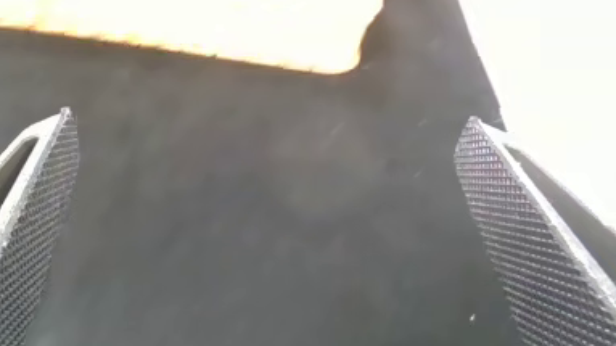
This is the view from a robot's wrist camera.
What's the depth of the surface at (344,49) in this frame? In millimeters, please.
468
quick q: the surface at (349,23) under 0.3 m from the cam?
No.
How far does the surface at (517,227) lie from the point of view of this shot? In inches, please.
4.6
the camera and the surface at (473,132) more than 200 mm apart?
No.
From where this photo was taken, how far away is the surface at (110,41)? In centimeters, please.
44.8
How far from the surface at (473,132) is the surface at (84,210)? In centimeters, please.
29.0
